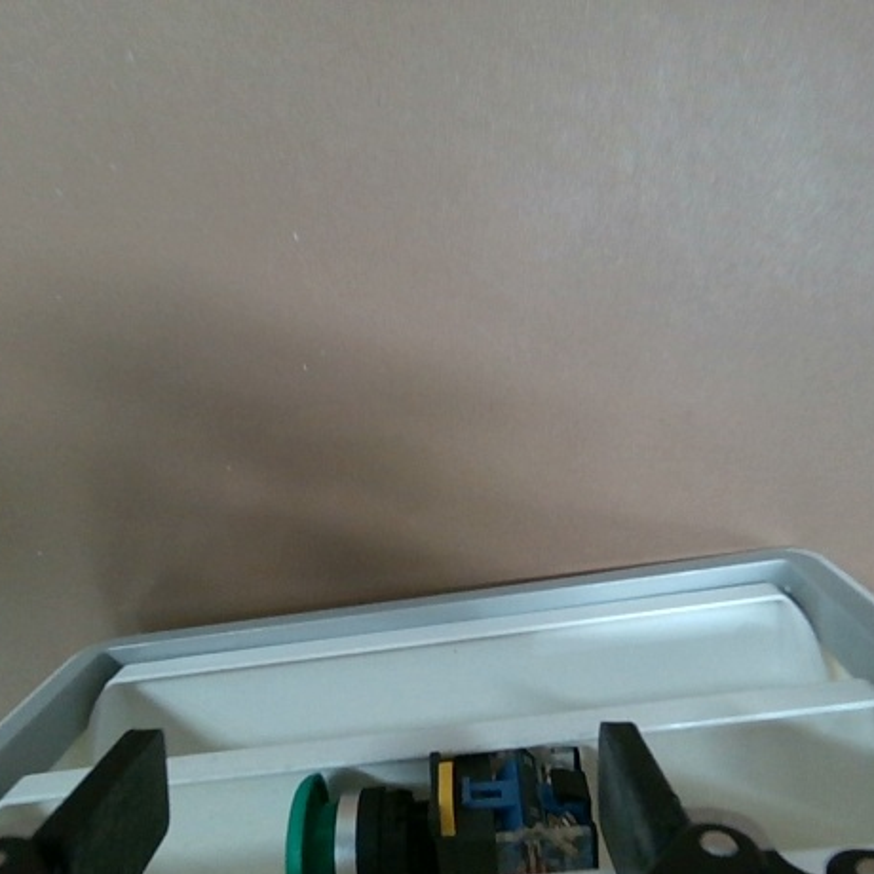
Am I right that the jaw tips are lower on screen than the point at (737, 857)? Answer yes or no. No.
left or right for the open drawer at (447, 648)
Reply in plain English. Relative to the gripper, the open drawer at (447, 648) is on the right.
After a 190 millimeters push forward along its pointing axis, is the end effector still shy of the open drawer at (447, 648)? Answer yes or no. No.
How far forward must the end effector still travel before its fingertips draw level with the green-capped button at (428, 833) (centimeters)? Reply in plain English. Along the tool axis, the green-capped button at (428, 833) sits beyond the tool tip by 1.5 centimeters.
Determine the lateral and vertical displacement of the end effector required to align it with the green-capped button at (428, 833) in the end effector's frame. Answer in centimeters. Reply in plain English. The in-plane displacement from the gripper axis to the green-capped button at (428, 833) amounts to 0.9 centimeters to the right and 3.1 centimeters down.
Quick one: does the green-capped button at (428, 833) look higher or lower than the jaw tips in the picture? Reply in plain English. The green-capped button at (428, 833) is lower in the picture.
